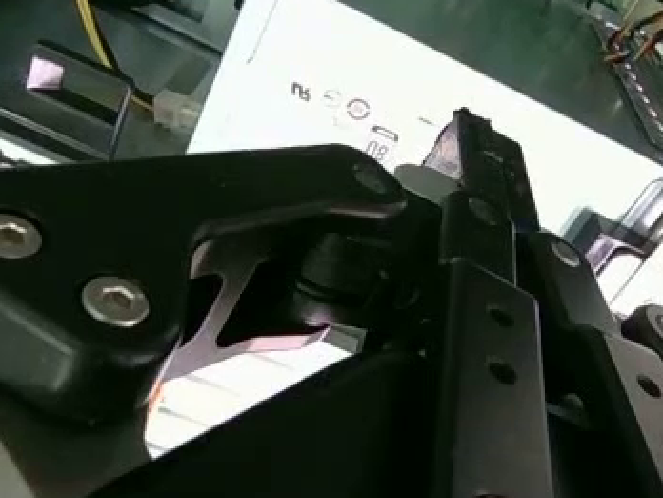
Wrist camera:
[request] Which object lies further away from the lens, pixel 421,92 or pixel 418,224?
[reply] pixel 421,92
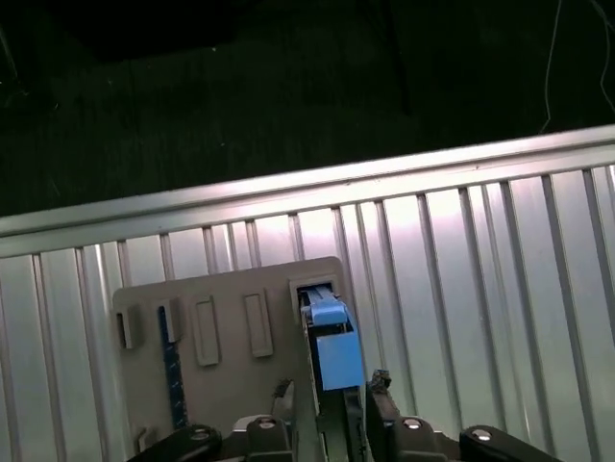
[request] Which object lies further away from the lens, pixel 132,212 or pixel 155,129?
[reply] pixel 155,129
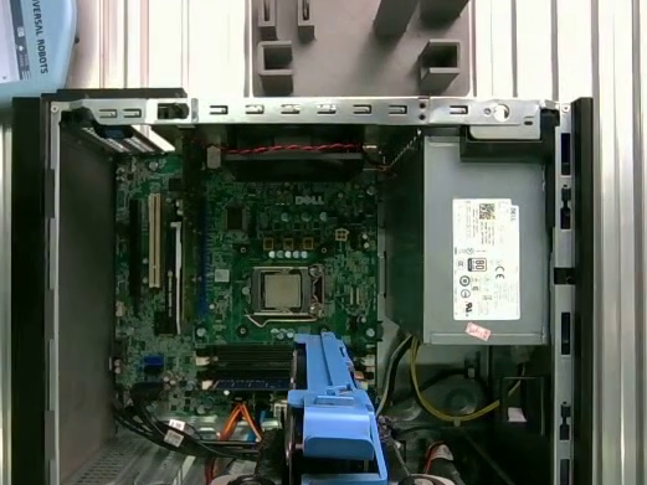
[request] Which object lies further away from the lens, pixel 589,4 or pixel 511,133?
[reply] pixel 589,4
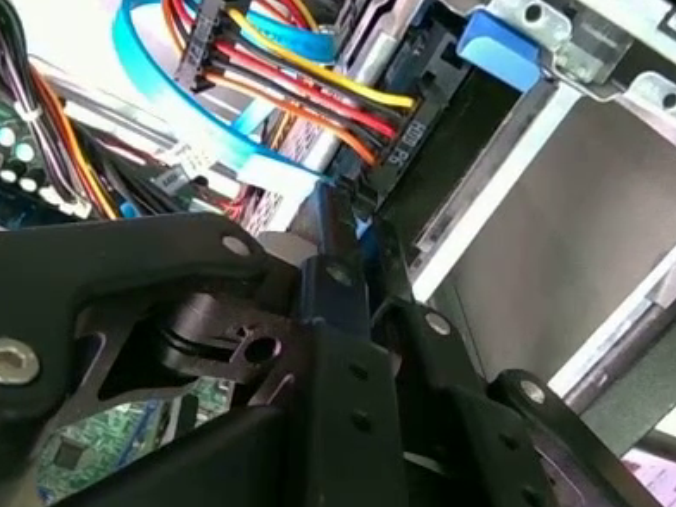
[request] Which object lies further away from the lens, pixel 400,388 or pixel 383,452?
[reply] pixel 400,388
